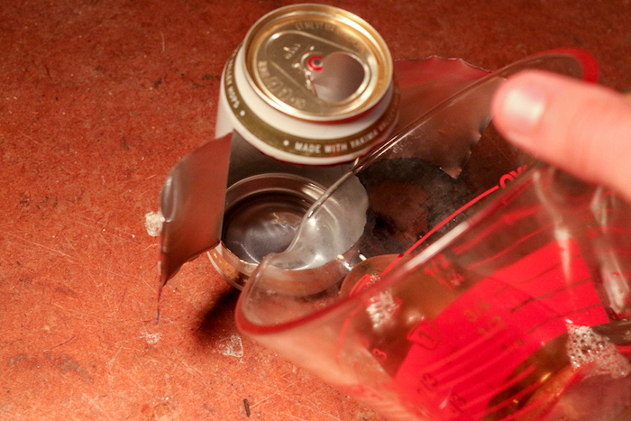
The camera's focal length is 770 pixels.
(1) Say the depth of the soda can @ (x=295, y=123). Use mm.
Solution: 262 millimetres
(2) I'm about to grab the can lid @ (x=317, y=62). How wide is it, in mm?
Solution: 55 millimetres
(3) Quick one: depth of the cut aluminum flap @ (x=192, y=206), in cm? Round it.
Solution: 26 centimetres
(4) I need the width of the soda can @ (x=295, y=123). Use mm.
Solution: 56 millimetres
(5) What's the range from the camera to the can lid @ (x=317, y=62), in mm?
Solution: 274 millimetres
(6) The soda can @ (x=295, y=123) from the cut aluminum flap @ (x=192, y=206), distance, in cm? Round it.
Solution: 5 centimetres
